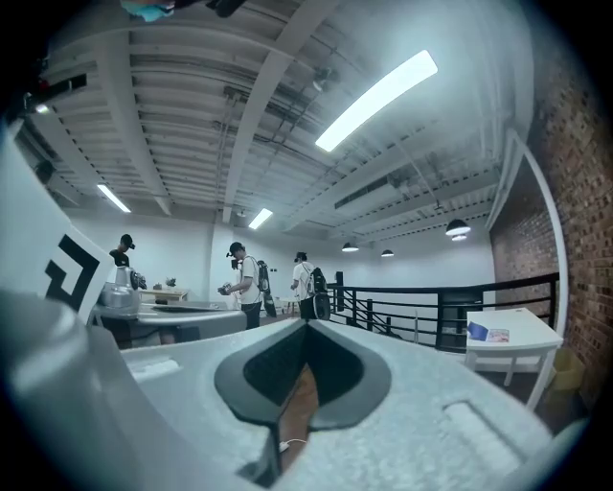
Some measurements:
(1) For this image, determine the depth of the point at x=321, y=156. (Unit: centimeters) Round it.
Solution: Depth: 208 centimeters.
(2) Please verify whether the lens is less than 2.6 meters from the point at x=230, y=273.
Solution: no
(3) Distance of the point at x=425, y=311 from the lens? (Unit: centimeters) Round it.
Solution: It's roughly 487 centimeters from the lens.
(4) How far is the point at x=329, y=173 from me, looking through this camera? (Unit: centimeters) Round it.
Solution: I'd say 246 centimeters.
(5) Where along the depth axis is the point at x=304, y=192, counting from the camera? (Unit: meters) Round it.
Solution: I'd say 3.12 meters.
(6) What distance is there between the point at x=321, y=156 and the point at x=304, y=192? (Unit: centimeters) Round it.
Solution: Somewhere around 111 centimeters.
